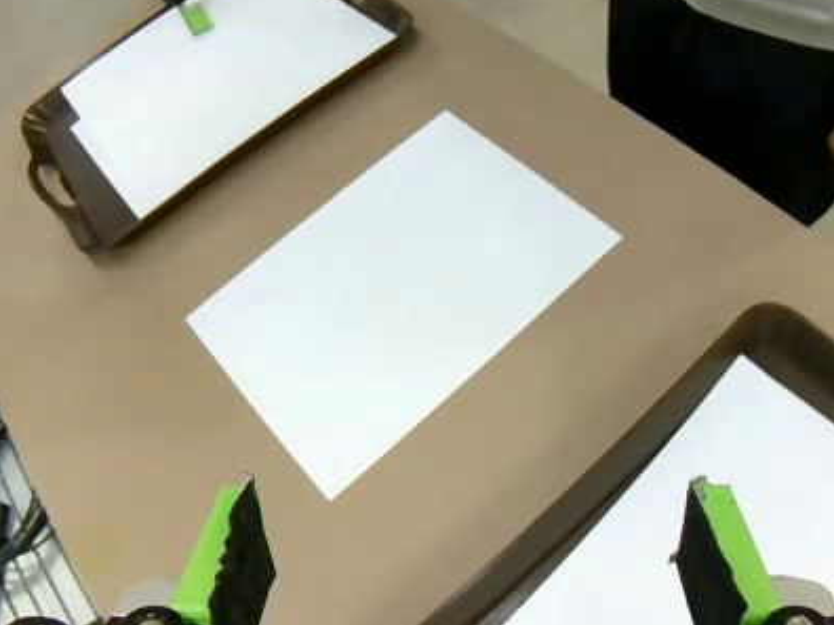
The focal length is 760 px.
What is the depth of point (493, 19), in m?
2.048
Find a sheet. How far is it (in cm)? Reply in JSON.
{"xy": [409, 280], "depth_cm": 59.0}
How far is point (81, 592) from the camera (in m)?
0.575
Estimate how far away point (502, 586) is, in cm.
44.8
